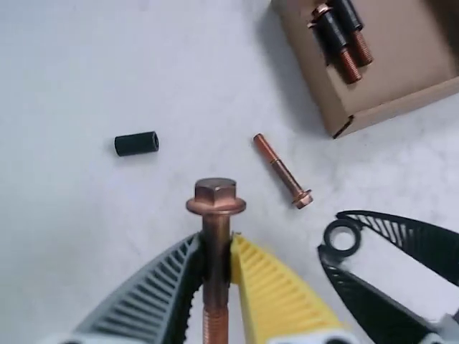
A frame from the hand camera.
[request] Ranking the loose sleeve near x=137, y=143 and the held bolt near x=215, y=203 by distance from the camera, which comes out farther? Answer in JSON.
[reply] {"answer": "loose sleeve"}
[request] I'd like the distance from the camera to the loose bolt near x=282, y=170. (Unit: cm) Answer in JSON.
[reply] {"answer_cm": 26.7}
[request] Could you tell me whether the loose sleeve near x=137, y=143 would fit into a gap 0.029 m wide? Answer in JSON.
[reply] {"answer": true}
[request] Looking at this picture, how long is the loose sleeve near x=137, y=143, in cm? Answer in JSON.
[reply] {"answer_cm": 3.5}
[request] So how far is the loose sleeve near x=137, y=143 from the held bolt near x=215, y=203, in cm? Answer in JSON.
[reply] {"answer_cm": 17.7}
